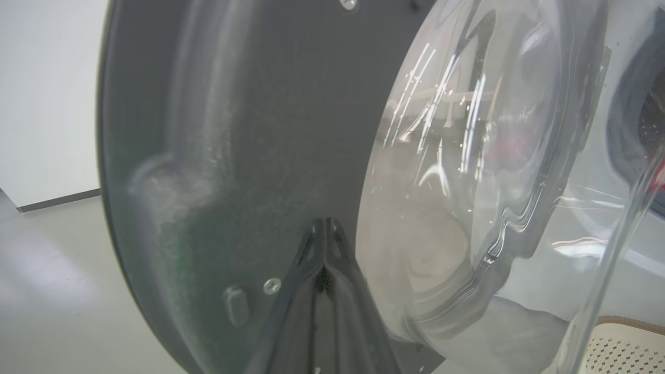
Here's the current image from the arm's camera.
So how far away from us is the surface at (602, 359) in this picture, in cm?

about 38.2 cm

